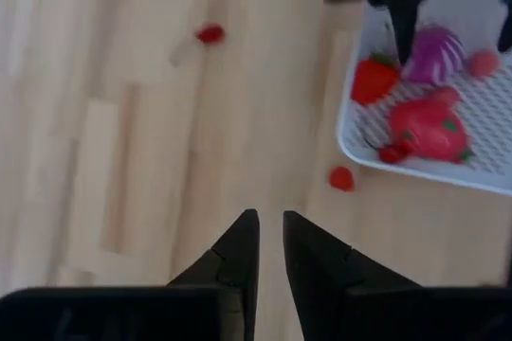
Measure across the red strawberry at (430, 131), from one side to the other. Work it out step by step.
Physical size ≈ 5.0 cm
Edge pixels: (426, 158), (436, 102)
Size in pixels = √((436 - 426)² + (158 - 102)²) = 57 px
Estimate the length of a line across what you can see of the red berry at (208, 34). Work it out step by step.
Physical size ≈ 3.4 cm
Edge pixels: (194, 34), (225, 34)
Size in pixels = 225 - 194 = 31 px
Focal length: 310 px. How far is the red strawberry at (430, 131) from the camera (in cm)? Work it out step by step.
Distance = focal length · physical size / size in pixels = 310 · 5.0 / 57 = 27.2 cm
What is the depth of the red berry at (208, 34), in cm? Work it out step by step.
Distance = focal length · physical size / size in pixels = 310 · 3.4 / 31 = 34.0 cm
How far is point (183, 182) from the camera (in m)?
0.349
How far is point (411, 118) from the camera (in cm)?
27.2
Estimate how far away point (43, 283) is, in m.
0.378
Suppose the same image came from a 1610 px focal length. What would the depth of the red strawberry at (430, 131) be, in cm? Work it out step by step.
Distance = focal length · physical size / size in pixels = 1610 · 5.0 / 57 = 141.2 cm
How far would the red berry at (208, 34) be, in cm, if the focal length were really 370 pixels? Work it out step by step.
Distance = focal length · physical size / size in pixels = 370 · 3.4 / 31 = 40.6 cm
